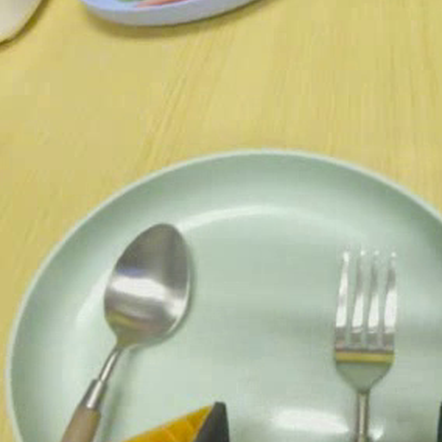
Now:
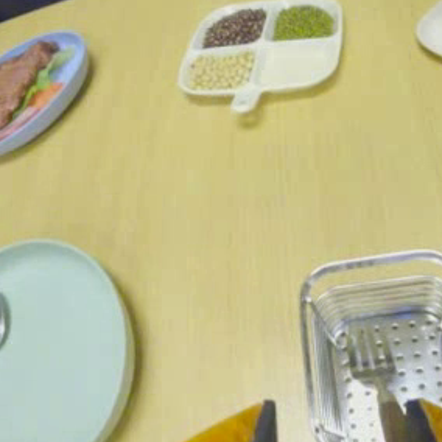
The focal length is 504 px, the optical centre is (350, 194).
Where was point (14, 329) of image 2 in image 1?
[205, 299]
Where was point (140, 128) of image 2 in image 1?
[405, 33]
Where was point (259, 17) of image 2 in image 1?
out of view
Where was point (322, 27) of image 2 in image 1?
out of view
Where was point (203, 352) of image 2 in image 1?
out of view
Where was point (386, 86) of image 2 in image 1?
out of view
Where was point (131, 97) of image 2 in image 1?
out of view
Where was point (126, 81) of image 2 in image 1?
out of view
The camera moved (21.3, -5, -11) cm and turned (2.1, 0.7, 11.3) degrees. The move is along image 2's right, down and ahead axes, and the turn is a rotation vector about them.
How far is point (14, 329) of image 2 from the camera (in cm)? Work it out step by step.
Same point in image 1: (205, 299)
Lens distortion: too large to triangulate
Estimated depth ≈ 32.1 cm
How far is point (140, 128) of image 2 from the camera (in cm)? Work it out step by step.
Same point in image 1: (405, 33)
Lens distortion: too large to triangulate
Estimated depth ≈ 45.5 cm
